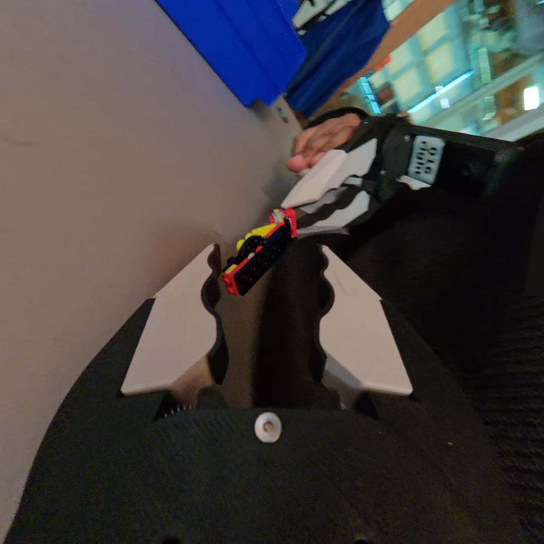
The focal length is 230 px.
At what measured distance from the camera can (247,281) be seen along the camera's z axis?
143 mm

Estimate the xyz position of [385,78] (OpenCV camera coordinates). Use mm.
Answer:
(2492, -4242, 4999)

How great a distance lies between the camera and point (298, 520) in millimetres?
38

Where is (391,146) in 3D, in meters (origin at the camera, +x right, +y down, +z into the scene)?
(0.109, -0.114, 0.207)

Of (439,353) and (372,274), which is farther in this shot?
(372,274)

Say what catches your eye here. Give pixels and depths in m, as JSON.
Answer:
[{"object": "lego model", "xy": [256, 262], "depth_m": 0.143}]

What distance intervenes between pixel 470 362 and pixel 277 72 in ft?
1.190

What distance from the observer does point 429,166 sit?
22.0 centimetres

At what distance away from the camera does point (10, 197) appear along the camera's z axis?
0.107 m

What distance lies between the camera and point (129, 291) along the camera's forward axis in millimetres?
134

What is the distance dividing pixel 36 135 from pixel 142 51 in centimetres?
15.1

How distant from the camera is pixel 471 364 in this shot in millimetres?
150

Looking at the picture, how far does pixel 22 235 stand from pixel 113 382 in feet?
0.318

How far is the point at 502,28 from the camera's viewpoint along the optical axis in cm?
348.4

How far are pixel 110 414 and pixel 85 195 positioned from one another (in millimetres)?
130

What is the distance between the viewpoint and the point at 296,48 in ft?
0.868

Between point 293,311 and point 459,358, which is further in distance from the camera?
point 293,311
